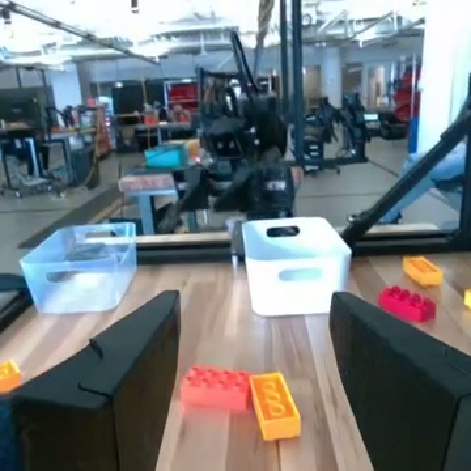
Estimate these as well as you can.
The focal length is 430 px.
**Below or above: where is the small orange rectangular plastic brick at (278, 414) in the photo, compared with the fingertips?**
below

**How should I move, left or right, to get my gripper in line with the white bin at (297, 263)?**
right

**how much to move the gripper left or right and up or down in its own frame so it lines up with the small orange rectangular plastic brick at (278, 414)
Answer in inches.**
1.4 in right; 8.2 in down

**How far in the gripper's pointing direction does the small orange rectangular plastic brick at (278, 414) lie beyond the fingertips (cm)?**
19.3 cm

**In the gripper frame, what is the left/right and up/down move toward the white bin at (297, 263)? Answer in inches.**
3.2 in right; 6.2 in down

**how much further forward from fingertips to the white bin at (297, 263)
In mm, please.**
401 mm

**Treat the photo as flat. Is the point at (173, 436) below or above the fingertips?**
below

